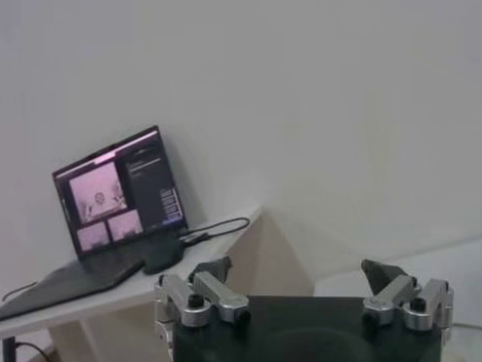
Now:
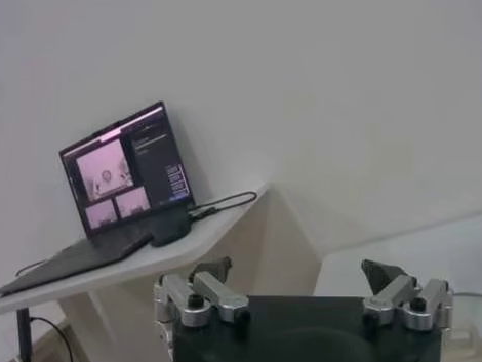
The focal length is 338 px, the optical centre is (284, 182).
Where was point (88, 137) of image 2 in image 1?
[82, 160]
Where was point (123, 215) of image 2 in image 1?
[115, 238]
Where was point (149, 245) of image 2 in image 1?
[141, 272]
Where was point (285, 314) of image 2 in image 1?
on the gripper
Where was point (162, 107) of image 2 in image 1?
[157, 131]
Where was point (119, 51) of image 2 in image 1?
[116, 76]
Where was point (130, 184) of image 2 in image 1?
[123, 206]
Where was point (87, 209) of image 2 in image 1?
[79, 231]
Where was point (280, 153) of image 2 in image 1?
[274, 178]
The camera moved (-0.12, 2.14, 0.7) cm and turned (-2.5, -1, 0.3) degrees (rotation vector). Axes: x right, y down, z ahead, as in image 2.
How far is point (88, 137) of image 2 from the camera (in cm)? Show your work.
Match in image 1: (82, 160)
Lens distortion: small
With the camera's turn undone = (82, 160) rotated by (2.5, 1, -0.3) degrees = (89, 146)
Disparity in y = 146 - 137 = 9 px, too small to triangulate
Estimated depth ~ 85.3 cm
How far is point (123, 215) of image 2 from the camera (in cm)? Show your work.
Match in image 1: (115, 238)
Lens distortion: small
With the camera's turn undone = (115, 238) rotated by (2.5, 1, -0.3) degrees = (124, 223)
Disparity in y = 223 - 215 = 8 px, too small to triangulate
Estimated depth ~ 85.2 cm
